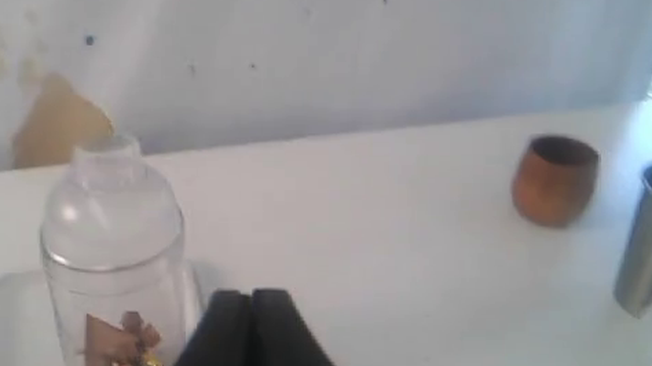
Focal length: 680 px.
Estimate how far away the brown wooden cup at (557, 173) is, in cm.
69.5
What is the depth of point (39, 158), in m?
0.805
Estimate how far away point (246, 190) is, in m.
0.739
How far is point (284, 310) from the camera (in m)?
0.106
